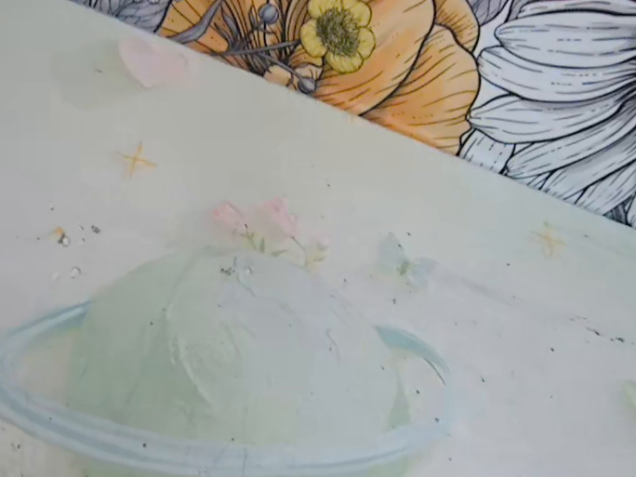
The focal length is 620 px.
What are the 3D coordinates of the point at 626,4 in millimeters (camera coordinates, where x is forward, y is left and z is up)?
(477, -212, 148)

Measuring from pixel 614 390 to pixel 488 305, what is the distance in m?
0.108

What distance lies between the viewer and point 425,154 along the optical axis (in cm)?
54.1

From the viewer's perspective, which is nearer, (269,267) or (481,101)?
(269,267)

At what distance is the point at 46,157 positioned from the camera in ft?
1.303

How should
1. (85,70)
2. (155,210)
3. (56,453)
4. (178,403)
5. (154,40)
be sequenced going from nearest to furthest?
(56,453), (178,403), (155,210), (85,70), (154,40)

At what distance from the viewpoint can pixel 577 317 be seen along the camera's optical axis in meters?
0.496

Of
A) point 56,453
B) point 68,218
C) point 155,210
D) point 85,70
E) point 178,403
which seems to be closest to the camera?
point 56,453

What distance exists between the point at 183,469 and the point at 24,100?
10.22 inches

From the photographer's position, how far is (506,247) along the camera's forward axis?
511mm

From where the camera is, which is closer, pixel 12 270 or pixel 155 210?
pixel 12 270

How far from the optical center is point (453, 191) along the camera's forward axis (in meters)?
0.525

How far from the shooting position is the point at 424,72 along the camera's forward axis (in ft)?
1.714

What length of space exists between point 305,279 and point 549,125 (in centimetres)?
25.9

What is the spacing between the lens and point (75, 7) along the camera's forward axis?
49.7cm

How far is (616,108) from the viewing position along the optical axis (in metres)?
0.528

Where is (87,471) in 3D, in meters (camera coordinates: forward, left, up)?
(0.288, 0.113, -0.107)

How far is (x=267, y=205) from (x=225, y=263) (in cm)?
6.0

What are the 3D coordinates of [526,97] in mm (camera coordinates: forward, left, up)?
(528, -162, 101)

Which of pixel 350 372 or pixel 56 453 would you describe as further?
pixel 350 372

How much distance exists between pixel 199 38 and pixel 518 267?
11.99 inches

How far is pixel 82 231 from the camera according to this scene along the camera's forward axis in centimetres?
37.3

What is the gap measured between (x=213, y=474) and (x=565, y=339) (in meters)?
0.292
